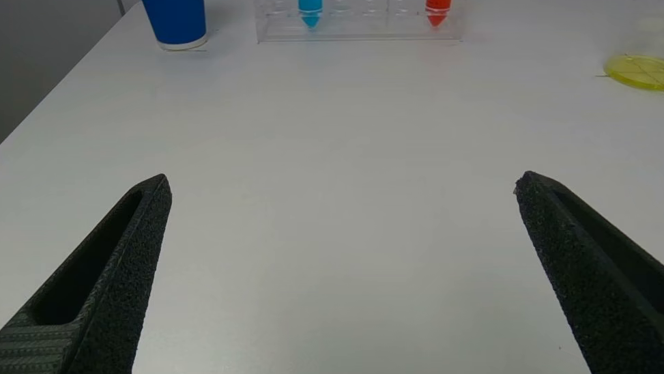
Which sits further from the lens, pixel (511, 353) or pixel (371, 188)?
pixel (371, 188)
Tell me the distance between the camera and pixel (120, 318). Answer in meters.
0.084 m
Guess how far pixel (218, 355) is from the lens. Answer in meters.
0.230 m
What distance separates pixel (171, 133) from the camera (meters)?
0.389 m
Is pixel (540, 40) at less than 0.42 m from the camera? (Y/N)
N
For this image, is pixel (612, 13) less than 1.4 m away from the camera? (Y/N)
Y
Checking: how far is pixel (218, 355) from pixel (171, 133) (meters)?
0.226 m
